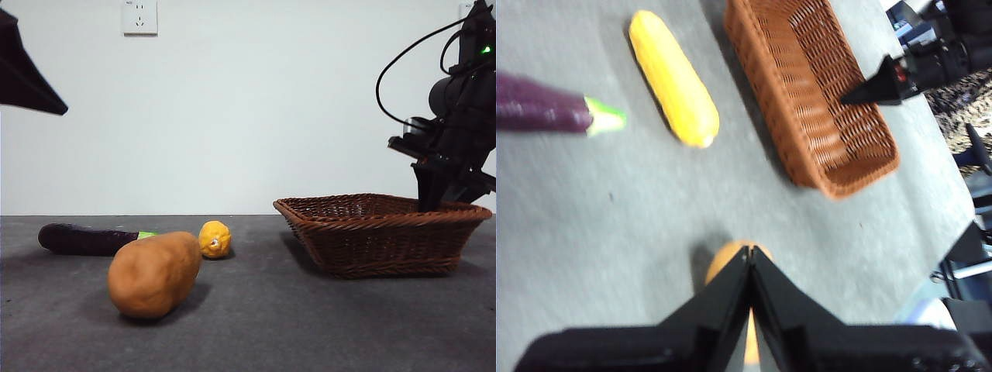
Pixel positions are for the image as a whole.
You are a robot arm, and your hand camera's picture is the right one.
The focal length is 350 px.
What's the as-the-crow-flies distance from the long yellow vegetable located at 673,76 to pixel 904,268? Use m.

0.434

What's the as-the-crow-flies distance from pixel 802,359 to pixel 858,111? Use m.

0.483

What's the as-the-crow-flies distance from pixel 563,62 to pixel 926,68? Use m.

0.376

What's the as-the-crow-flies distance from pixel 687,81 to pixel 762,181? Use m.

0.137

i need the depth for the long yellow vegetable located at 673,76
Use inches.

12.6

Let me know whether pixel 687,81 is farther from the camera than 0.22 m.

yes

